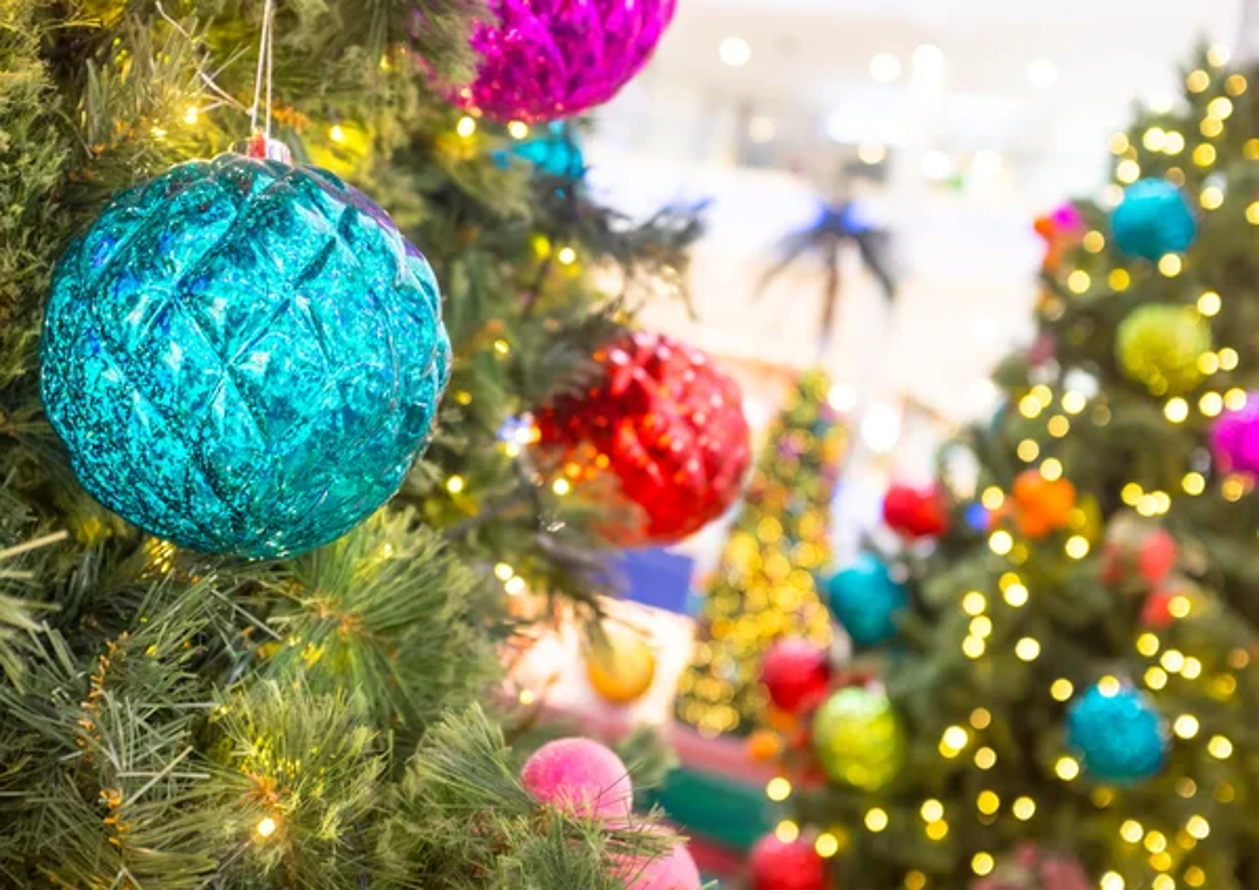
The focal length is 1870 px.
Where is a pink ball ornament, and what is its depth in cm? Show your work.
Pixel: (580, 779)
Opposite edges: (525, 763), (632, 796)
Apparent span = √((632 - 525)² + (796 - 763)²) = 112 px
Real span ≈ 6.9 cm
Depth = focal length × real span / apparent span = 1870 × 6.9 / 112 = 115.2 cm
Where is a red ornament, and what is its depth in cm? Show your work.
Pixel: (655, 435)
Opposite edges: (596, 353), (716, 517)
Apparent span = √((716 - 596)² + (517 - 353)²) = 203 px
Real span ≈ 15.3 cm
Depth = focal length × real span / apparent span = 1870 × 15.3 / 203 = 140.9 cm
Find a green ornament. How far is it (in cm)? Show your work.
Pixel: (859, 739)
Opposite edges: (842, 689), (876, 790)
Apparent span = √((876 - 842)² + (790 - 689)²) = 107 px
Real span ≈ 14.1 cm
Depth = focal length × real span / apparent span = 1870 × 14.1 / 107 = 246.4 cm
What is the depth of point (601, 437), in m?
1.404
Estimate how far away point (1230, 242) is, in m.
2.436
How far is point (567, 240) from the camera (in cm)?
144.7
